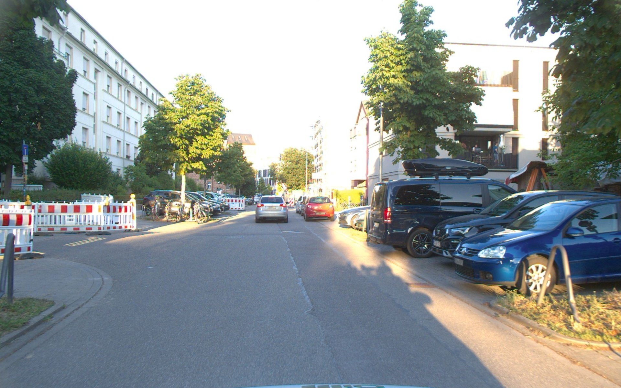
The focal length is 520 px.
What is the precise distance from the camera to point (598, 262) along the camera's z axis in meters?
8.18

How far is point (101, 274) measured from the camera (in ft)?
33.6

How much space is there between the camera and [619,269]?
822 centimetres

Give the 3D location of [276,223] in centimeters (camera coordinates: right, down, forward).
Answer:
(-213, 171, 2866)

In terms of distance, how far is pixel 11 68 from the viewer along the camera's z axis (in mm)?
24086

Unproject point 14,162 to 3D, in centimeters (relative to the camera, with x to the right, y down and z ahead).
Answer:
(-1419, -126, 2464)

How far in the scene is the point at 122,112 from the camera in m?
59.0

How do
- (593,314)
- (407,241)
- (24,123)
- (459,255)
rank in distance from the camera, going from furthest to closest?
(24,123) > (407,241) > (459,255) > (593,314)

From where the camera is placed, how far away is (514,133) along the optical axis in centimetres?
3834

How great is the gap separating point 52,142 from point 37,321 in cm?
2298

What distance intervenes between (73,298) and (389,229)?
7.57m

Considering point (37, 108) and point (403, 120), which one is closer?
point (403, 120)

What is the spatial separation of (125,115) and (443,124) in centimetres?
5056

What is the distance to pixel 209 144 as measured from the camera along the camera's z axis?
92.0 feet

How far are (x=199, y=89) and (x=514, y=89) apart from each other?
23275 millimetres

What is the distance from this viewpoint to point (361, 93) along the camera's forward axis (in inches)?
839

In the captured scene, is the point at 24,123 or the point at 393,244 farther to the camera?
the point at 24,123

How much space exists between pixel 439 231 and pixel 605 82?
4995 mm

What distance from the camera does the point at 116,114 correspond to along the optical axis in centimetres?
5665

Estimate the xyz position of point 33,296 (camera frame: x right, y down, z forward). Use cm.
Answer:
(-418, 150, 773)

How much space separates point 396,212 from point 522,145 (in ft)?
104

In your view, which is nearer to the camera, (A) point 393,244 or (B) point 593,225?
(B) point 593,225

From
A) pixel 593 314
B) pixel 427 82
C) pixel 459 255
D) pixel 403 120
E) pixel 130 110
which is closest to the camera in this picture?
pixel 593 314
